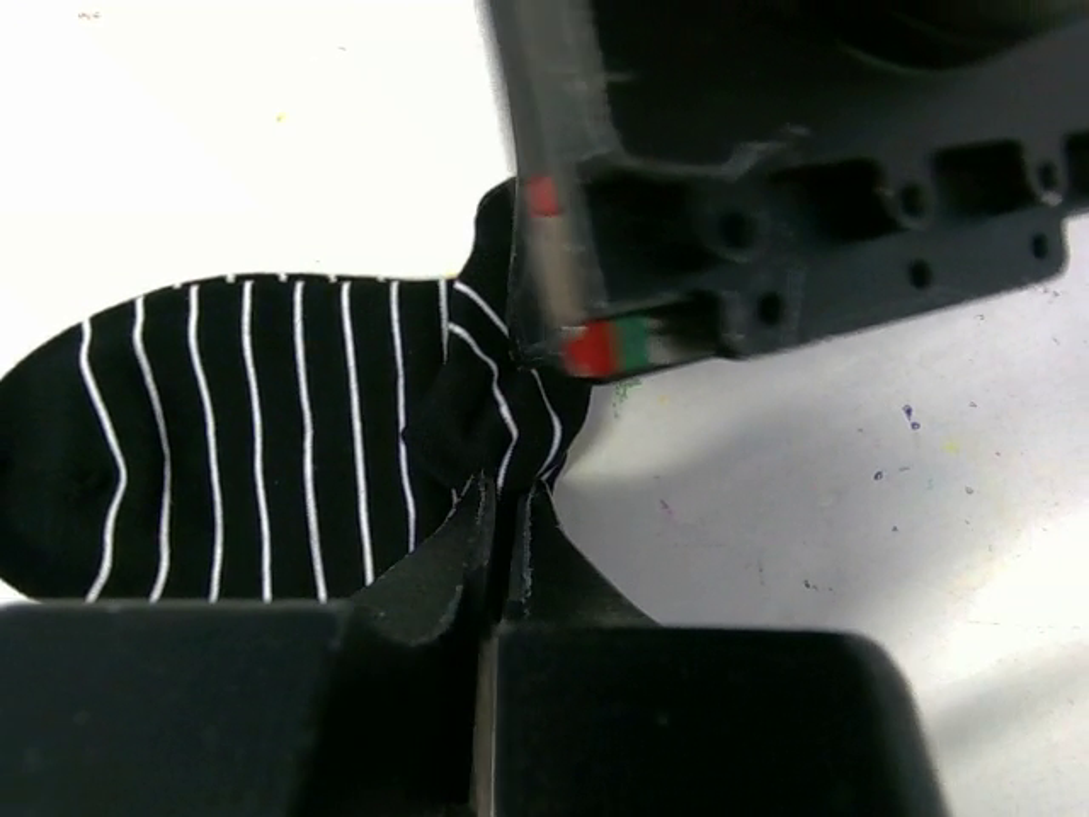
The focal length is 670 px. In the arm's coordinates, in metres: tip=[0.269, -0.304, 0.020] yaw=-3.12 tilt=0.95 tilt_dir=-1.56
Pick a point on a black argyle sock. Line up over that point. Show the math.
Black argyle sock: at (206, 443)
Spot straight below the gripper: (516, 490)
Offset right in the picture ~ -0.075 m
Offset up in the picture ~ 0.011 m
Picture right, in the arm's axes = (cos(yaw), sin(yaw)) = (cos(-3.12), sin(-3.12)) = (-1.000, -0.022)
Picture up, in the arm's axes = (-sin(yaw), cos(yaw)) = (0.022, -1.000)
Move = offset right * picture right + offset up * picture up = -0.075 * (-1.000, -0.022) + 0.011 * (0.022, -1.000) = (0.075, -0.009) m
Target = tip + move = (0.269, -0.304) + (0.075, -0.009) = (0.344, -0.313) m
Distance to move = sqrt(0.075**2 + (-0.009)**2) = 0.076 m
Lined up already (within 0.02 m)? 0.076 >= 0.02, so no
